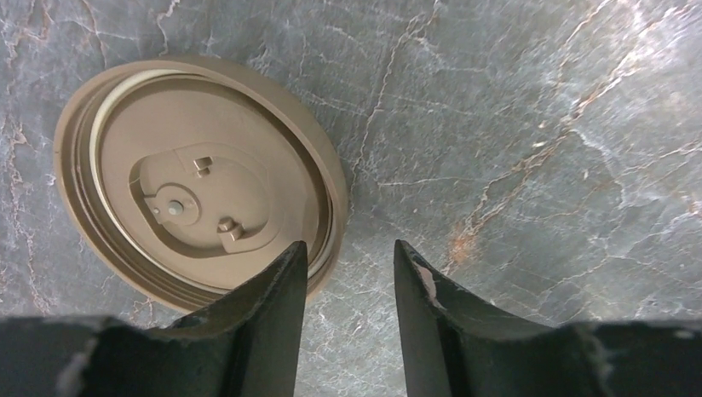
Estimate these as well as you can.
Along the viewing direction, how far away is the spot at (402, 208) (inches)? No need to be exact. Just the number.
6
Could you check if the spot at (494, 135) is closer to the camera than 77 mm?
No.
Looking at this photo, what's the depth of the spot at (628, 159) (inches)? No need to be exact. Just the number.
5
